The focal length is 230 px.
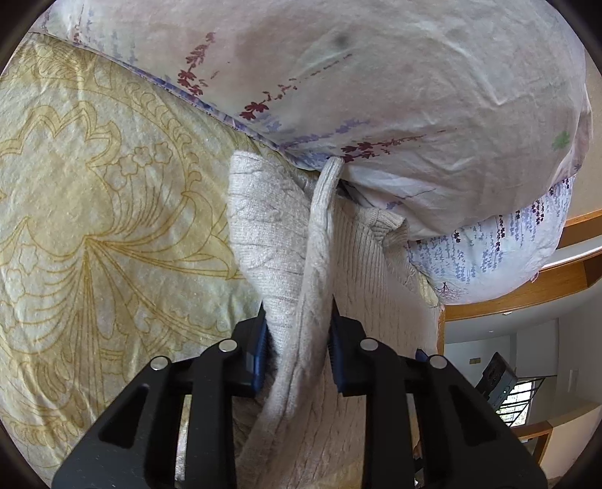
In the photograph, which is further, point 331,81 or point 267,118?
point 267,118

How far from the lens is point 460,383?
0.168 ft

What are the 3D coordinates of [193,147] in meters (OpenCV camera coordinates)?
(-0.054, -0.051, 0.103)

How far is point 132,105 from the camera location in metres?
0.076

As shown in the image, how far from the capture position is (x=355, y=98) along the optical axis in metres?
0.081

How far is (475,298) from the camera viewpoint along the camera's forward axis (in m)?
0.407

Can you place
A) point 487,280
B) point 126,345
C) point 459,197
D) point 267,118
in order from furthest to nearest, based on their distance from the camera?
point 487,280
point 459,197
point 267,118
point 126,345

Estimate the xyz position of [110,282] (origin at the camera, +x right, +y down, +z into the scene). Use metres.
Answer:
(-0.071, 0.014, 0.065)

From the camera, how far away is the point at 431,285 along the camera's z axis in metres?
0.421

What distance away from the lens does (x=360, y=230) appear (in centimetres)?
18.7

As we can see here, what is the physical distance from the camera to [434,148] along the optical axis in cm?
10.0

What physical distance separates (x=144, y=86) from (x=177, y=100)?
2.3 centimetres

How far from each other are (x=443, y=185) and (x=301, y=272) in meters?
0.112

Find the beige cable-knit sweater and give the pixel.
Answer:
(301, 263)

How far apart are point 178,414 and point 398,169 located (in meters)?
0.163

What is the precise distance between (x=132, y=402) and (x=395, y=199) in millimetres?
191

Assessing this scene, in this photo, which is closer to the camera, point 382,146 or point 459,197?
point 382,146

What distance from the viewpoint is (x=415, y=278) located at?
0.354 metres
